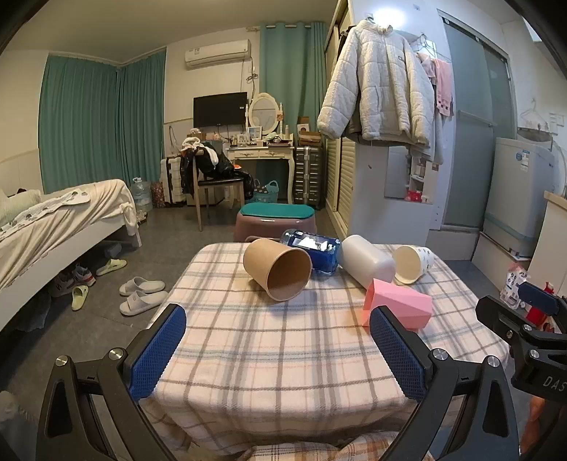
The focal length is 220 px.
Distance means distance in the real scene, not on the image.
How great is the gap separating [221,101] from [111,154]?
1956 millimetres

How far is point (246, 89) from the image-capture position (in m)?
2.414

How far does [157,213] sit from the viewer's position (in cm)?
245.9

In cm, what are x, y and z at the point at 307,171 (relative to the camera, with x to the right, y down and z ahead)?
(25.5, -63.7, 235.1)

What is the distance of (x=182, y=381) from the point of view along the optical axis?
7.65 inches

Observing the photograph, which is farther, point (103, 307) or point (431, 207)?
point (431, 207)

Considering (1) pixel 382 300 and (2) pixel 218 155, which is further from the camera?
(2) pixel 218 155

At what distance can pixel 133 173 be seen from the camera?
9.612ft

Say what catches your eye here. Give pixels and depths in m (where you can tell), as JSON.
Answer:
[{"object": "brown paper cup", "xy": [276, 268]}, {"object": "teal cushion", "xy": [277, 211], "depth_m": 0.935}, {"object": "white quilted jacket", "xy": [376, 92], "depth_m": 0.890}]

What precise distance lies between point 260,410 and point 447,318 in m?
0.317

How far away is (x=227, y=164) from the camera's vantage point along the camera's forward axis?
73.72 inches

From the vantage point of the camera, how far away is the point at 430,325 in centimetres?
27.0

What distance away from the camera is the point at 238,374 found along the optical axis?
0.703 feet

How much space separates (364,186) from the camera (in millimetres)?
1262

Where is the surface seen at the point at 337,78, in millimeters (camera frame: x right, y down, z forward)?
(265, -734, 880)

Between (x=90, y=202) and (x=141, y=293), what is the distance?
71.0 cm

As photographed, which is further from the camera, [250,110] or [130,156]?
[130,156]

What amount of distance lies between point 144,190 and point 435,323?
118.74 inches
